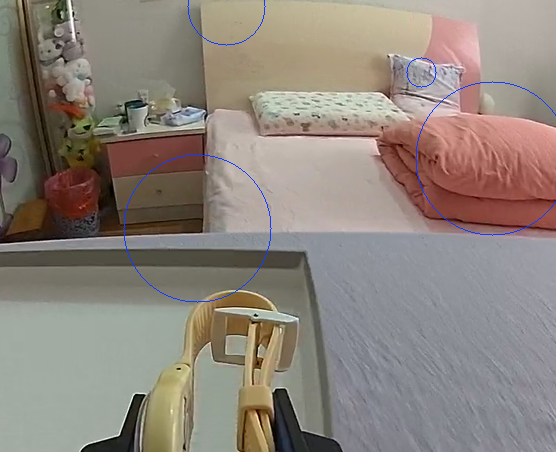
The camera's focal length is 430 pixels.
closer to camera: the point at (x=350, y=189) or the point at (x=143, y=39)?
point at (x=350, y=189)
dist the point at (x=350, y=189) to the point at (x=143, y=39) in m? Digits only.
1.35
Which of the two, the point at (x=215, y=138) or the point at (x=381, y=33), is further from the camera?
point at (x=381, y=33)
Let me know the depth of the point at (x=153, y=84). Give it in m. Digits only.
2.05
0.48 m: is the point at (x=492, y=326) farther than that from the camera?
Nope.
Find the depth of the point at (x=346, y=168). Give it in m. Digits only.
1.47
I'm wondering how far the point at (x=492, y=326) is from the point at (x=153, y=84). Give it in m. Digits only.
2.07
